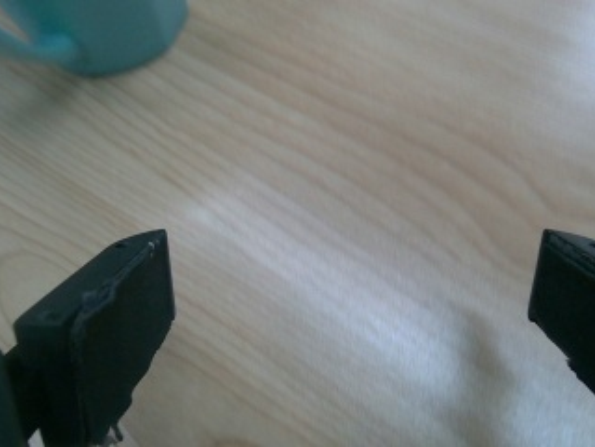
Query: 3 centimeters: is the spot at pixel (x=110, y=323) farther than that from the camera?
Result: yes
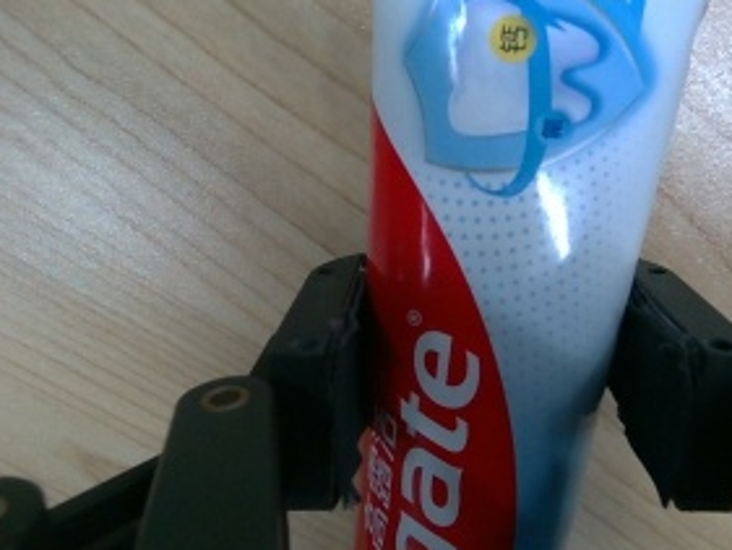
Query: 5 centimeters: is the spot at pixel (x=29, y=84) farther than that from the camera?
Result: yes
